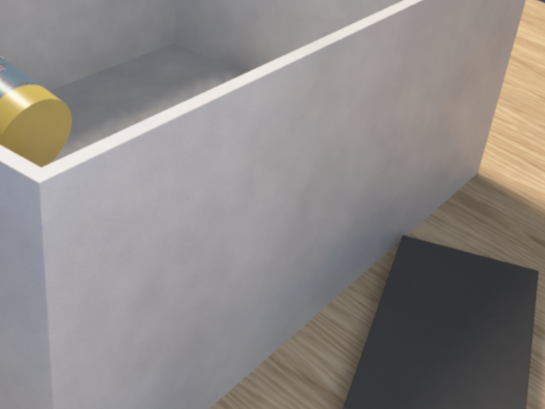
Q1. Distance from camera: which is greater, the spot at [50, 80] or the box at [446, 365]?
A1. spot at [50, 80]

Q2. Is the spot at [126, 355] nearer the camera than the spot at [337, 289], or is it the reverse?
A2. spot at [126, 355]

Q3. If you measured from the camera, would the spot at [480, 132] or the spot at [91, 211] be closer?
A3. spot at [91, 211]

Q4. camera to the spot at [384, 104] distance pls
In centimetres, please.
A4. 43.5

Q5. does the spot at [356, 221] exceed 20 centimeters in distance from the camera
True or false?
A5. True

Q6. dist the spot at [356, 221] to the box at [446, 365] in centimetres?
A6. 9.5

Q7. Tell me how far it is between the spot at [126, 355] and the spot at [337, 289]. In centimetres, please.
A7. 18.2

